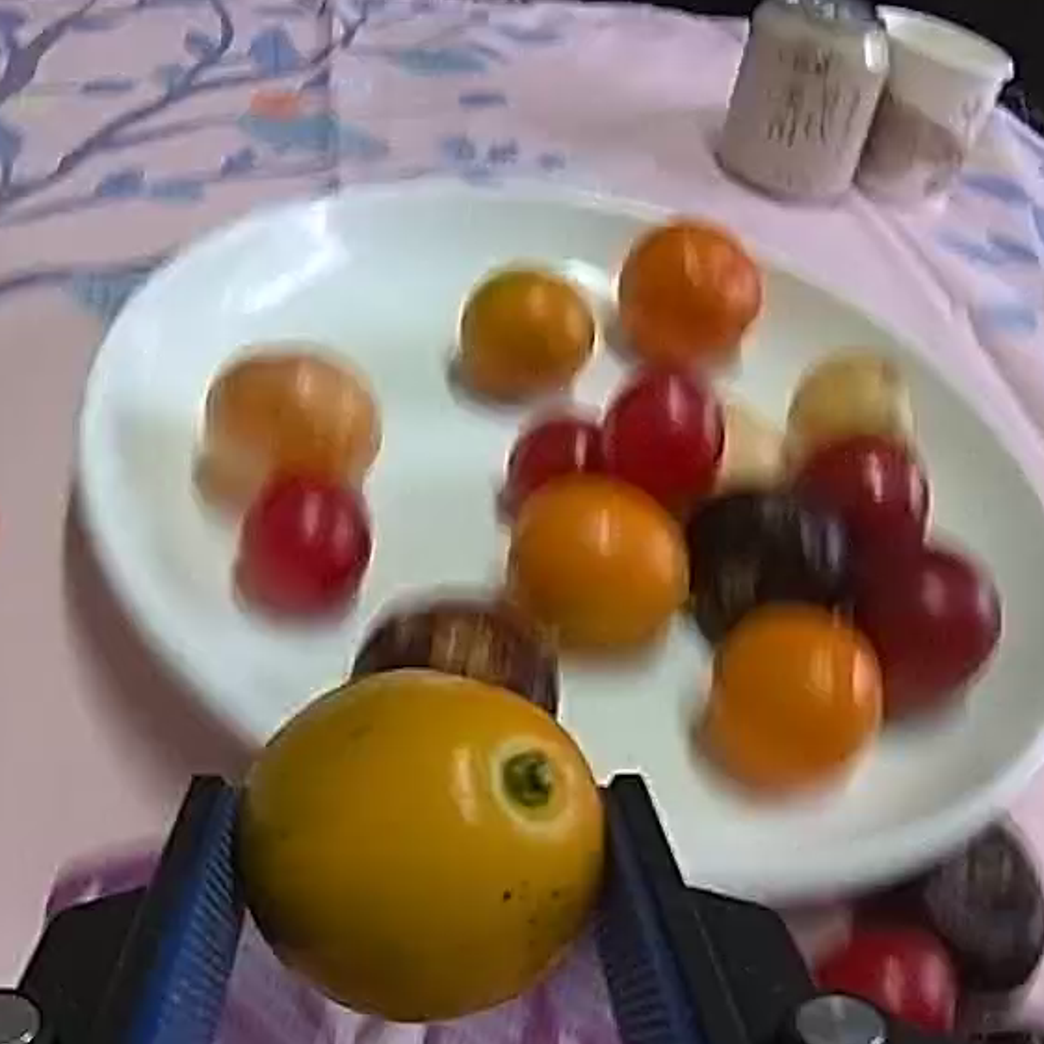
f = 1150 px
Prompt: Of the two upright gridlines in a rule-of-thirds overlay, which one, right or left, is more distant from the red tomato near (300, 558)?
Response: Right

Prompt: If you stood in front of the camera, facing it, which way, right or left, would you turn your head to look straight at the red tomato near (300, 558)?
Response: Right

